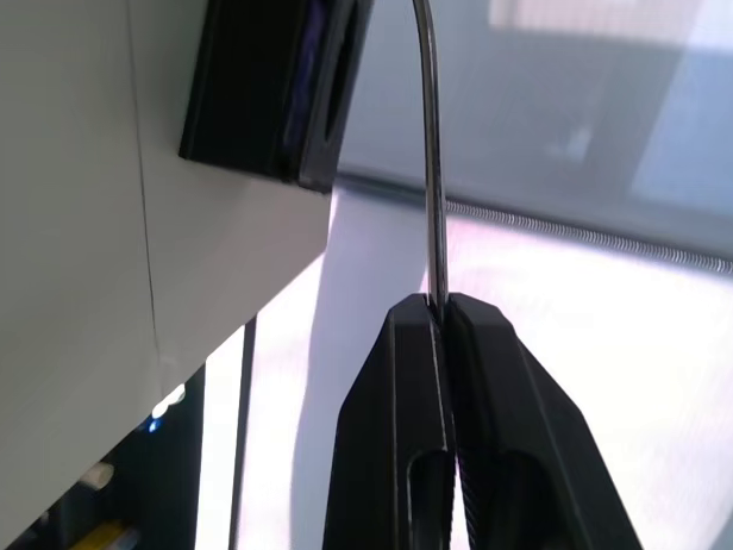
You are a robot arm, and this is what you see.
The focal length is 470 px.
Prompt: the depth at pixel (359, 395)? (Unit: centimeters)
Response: About 6.9 centimeters from the camera.

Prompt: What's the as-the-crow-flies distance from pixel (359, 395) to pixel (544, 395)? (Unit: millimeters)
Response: Estimated: 26 millimeters.

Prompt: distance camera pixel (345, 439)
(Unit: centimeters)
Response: About 6.4 centimeters.

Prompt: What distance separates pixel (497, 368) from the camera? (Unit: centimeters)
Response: Maybe 6.8 centimeters.

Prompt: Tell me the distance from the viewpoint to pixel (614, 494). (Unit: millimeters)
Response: About 59 millimeters.

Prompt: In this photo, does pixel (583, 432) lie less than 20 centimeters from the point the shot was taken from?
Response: yes

